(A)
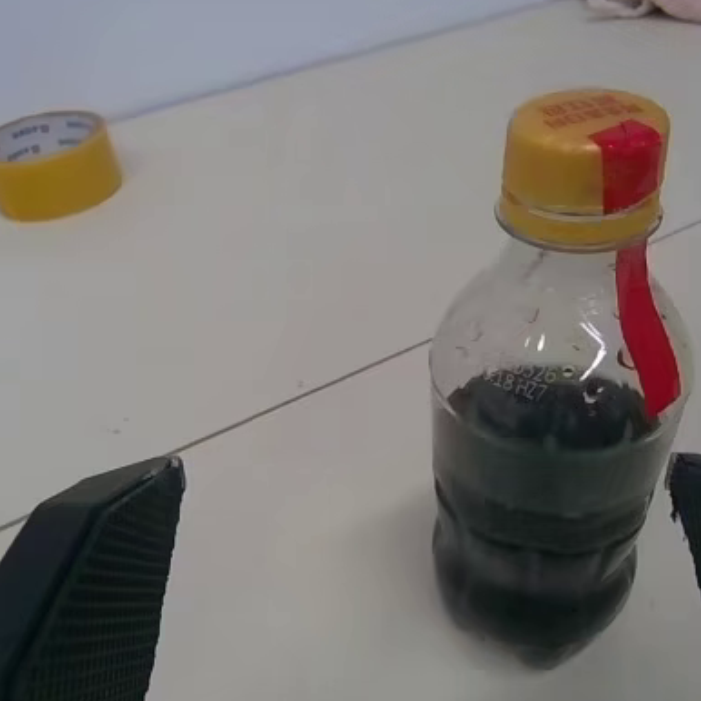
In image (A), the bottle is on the right.
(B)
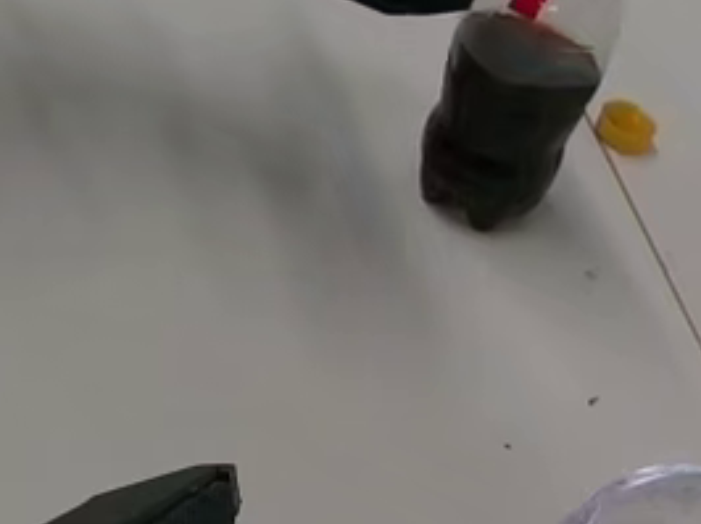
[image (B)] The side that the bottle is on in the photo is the right.
